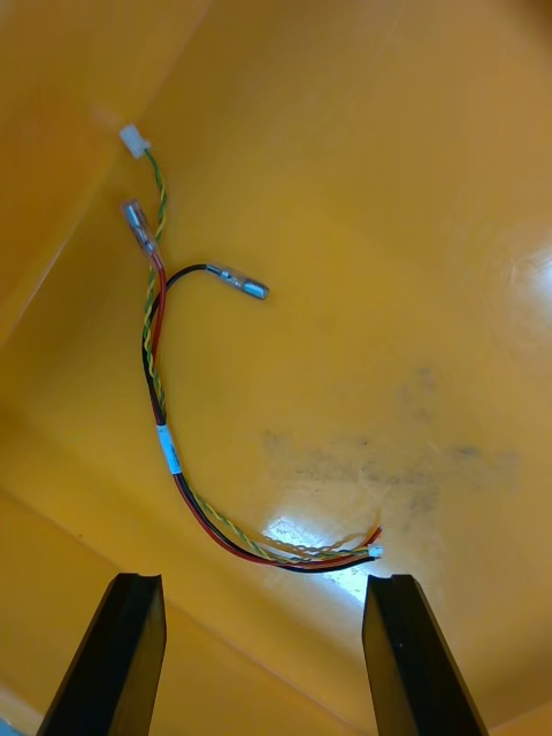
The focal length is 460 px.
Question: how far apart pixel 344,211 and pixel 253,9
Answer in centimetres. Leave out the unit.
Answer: 6.0

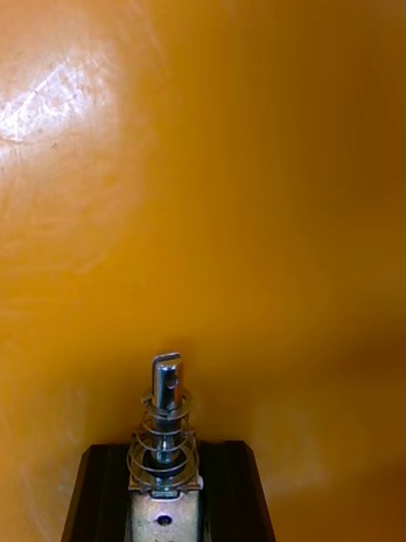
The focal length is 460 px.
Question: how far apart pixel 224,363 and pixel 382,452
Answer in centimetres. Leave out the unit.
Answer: 4.0

